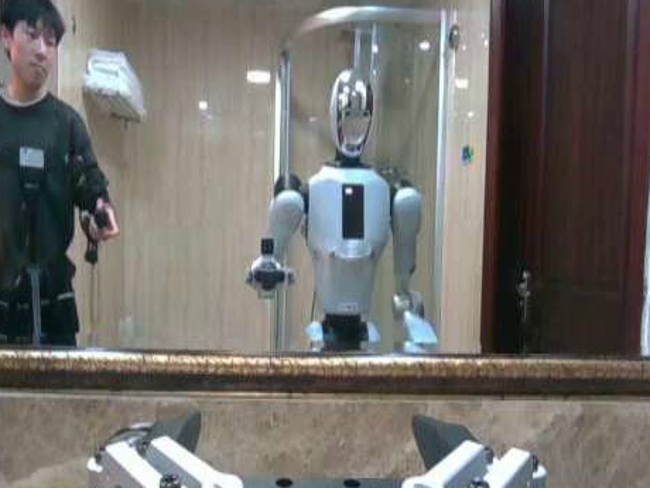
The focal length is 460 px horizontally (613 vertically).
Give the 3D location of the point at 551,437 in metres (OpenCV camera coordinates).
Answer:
(0.281, 0.181, 0.577)

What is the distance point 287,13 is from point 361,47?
479 mm

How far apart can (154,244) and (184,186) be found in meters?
0.27

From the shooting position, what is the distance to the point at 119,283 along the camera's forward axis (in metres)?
2.13

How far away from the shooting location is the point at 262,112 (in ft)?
8.31

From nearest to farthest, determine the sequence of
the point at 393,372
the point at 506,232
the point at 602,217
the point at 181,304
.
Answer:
the point at 393,372 < the point at 602,217 < the point at 506,232 < the point at 181,304

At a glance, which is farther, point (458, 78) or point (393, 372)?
point (458, 78)

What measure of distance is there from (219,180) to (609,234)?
1.74 m

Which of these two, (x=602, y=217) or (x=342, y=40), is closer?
(x=602, y=217)

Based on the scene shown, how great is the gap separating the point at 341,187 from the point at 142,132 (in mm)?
1671

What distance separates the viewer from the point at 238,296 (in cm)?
225.7

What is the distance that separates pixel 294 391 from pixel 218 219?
183.0 centimetres

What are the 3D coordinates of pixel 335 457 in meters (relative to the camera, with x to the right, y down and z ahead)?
(0.014, 0.201, 0.561)

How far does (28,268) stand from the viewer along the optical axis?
1216 mm

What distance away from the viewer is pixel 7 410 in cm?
53.5

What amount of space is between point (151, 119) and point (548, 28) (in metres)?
1.91

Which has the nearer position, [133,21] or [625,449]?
[625,449]

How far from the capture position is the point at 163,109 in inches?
97.46

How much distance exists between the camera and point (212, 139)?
238.5 centimetres

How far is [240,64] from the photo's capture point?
2540mm

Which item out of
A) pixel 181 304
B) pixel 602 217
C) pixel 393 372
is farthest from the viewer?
pixel 181 304

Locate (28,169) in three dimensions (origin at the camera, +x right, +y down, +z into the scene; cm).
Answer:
(-80.7, -15.5, 118.2)

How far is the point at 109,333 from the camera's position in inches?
76.39
